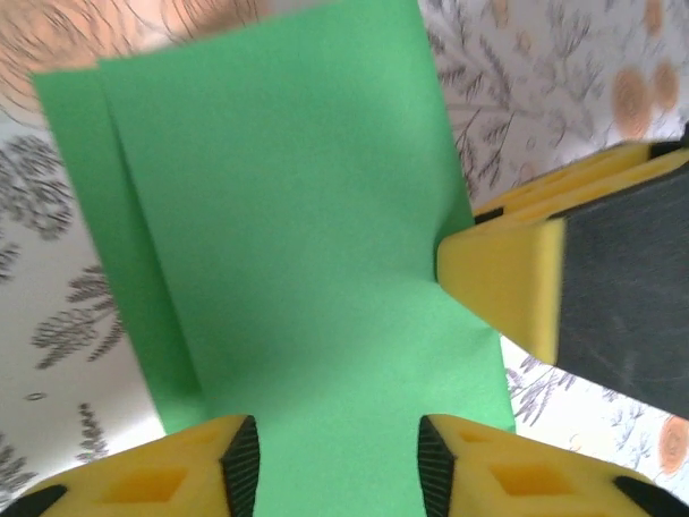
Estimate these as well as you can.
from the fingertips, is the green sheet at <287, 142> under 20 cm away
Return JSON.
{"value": true}

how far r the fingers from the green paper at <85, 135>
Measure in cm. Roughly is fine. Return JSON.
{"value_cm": 9}

